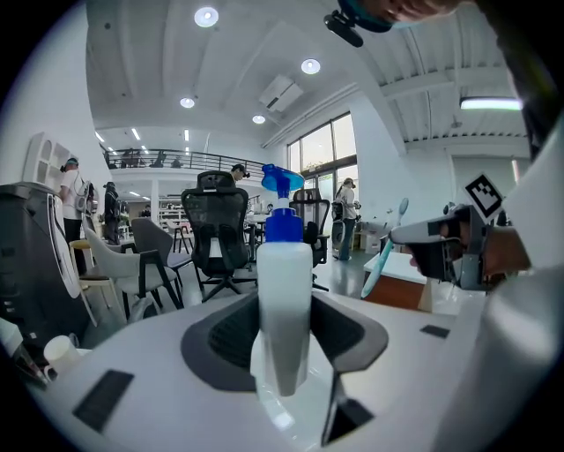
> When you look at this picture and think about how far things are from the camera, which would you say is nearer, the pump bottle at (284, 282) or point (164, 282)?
Pretty sure it's the pump bottle at (284, 282).
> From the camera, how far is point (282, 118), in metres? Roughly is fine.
5.01 m or so.
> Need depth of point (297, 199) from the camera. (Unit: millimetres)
The camera is 1575 mm from point (297, 199).
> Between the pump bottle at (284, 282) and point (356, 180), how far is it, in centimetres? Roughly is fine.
They're about 443 cm apart.
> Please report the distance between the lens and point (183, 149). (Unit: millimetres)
Roughly 4448 mm from the viewpoint.
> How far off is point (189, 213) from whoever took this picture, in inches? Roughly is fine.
That's 36 in.
